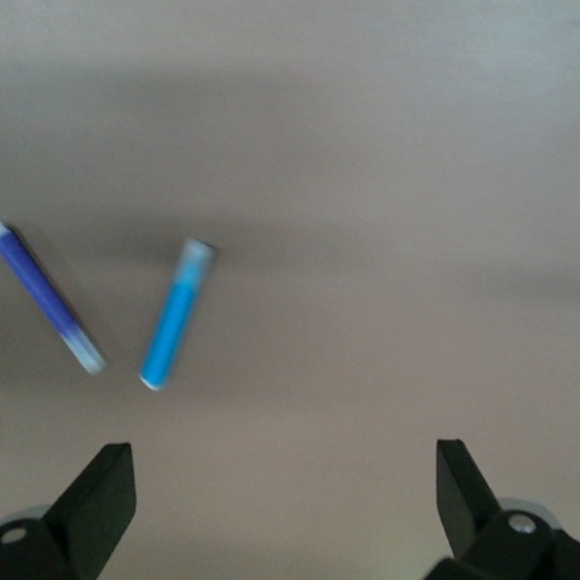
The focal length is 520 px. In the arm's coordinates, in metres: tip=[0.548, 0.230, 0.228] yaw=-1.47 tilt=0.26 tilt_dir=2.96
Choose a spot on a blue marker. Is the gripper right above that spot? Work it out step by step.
Blue marker: at (198, 255)
Where the gripper would land: (324, 233)
Gap right in the picture ≈ -0.093 m
Gap up in the picture ≈ -0.016 m
Picture right, in the arm's axes = (cos(yaw), sin(yaw)) = (cos(-1.47), sin(-1.47)) = (0.101, -0.995)
Picture up, in the arm's axes = (-sin(yaw), cos(yaw)) = (0.995, 0.101)
Move = gap right · picture right + gap up · picture up = -0.093 · (0.101, -0.995) + (-0.016) · (0.995, 0.101) = (-0.025, 0.091) m
New position = tip + move = (0.548, 0.230) + (-0.025, 0.091) = (0.523, 0.321) m
Length of the move = √((-0.025)² + 0.091²) = 0.094 m
Lined up (within 0.02 m)? 0.094 ≥ 0.02, so no
